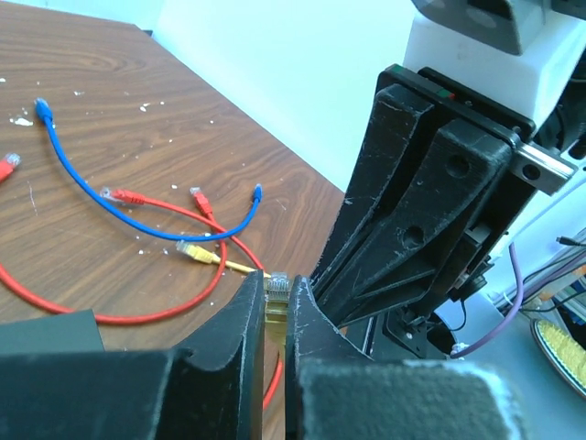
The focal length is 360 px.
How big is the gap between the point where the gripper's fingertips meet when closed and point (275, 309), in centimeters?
1.5

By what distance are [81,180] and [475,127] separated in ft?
1.187

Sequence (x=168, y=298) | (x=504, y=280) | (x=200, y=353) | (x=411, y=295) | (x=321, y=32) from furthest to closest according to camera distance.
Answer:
(x=504, y=280) > (x=321, y=32) > (x=168, y=298) > (x=411, y=295) > (x=200, y=353)

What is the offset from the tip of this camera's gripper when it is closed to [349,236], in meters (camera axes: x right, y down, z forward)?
(0.030, -0.019, 0.009)

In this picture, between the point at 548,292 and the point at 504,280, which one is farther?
the point at 548,292

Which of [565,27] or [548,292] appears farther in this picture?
[548,292]

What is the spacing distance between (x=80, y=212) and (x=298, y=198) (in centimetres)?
36.0

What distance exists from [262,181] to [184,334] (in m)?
0.333

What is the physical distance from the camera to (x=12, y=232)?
293 millimetres

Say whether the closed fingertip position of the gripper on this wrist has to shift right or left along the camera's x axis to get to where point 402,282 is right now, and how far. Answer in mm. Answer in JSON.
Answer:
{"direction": "right", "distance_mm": 57}

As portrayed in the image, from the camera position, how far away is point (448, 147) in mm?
122

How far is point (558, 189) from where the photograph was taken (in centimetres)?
12.0

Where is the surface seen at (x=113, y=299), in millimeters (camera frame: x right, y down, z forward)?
(-158, 65, 301)

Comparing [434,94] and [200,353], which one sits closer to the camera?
[200,353]

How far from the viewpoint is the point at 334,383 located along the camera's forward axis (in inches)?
1.48

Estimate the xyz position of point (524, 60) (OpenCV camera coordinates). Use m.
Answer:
(0.072, -0.052, 0.112)

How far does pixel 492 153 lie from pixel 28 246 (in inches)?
13.35

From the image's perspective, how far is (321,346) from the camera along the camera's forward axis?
3.03 inches

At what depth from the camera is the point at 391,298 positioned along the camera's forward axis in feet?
0.606

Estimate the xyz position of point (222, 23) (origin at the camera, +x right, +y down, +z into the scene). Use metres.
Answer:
(-0.170, -0.447, 0.793)

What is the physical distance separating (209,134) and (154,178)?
0.196m

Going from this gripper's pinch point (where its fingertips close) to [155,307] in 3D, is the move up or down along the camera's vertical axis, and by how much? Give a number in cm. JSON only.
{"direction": "down", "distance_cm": 5.2}

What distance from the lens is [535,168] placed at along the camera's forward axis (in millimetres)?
123

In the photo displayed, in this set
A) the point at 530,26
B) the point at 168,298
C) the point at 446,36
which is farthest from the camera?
the point at 168,298

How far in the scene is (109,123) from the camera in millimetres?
474

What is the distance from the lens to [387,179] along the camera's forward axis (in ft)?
0.474

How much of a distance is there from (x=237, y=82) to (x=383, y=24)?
13.53 inches
